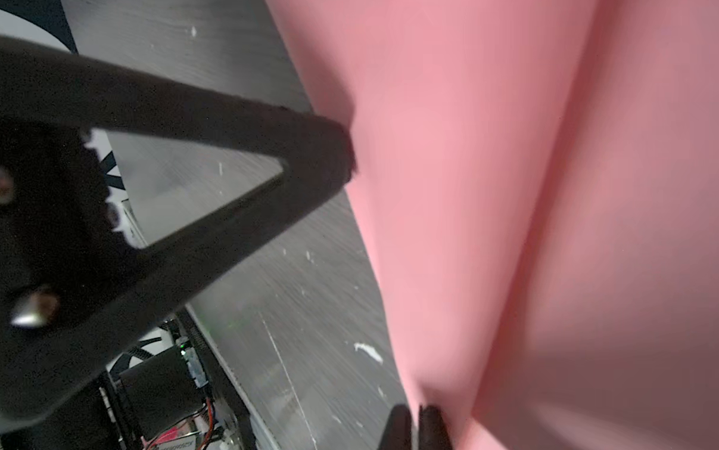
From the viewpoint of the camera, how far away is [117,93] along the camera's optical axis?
0.076 metres

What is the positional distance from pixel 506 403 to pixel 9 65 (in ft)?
0.350

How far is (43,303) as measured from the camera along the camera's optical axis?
0.082 m

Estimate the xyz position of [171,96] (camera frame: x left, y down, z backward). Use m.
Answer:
(0.034, -0.023, -0.078)

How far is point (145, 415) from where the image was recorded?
39.3 centimetres

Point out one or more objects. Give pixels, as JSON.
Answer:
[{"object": "creased sheet", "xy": [643, 206]}]

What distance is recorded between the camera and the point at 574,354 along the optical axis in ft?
0.222

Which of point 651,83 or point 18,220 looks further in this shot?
point 18,220

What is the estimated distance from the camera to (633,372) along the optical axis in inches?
2.33

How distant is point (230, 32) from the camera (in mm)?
137

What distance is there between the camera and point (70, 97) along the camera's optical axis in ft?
0.241

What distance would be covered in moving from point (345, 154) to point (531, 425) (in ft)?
0.227

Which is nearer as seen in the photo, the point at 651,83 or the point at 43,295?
the point at 651,83

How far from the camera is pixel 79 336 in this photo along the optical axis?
8.5 centimetres

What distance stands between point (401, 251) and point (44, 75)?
7.3 cm

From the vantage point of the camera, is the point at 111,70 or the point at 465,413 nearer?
the point at 111,70

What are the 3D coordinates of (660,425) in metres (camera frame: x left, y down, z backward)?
(-0.047, 0.029, -0.058)

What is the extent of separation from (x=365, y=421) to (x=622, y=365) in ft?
0.378
